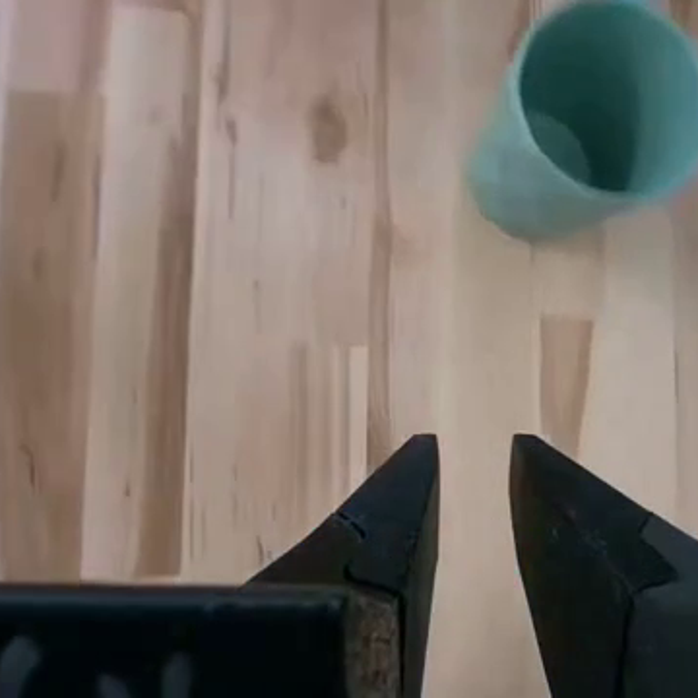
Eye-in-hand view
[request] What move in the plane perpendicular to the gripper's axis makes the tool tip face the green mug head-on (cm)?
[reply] right: 8.1, up: 5.2
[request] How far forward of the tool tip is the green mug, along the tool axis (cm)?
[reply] 25.3
